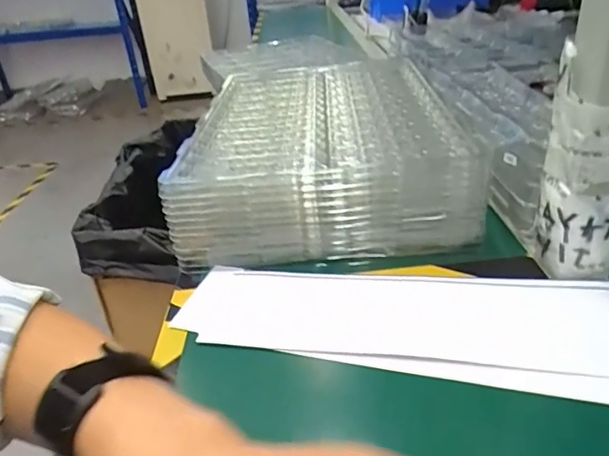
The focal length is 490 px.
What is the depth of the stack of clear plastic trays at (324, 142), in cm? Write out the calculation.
Edge pixels: (159, 175), (489, 175)
Real span ≈ 37.5 cm
Apparent span = 489 - 159 = 330 px
Depth = focal length * real span / apparent span = 490 * 37.5 / 330 = 55.7 cm
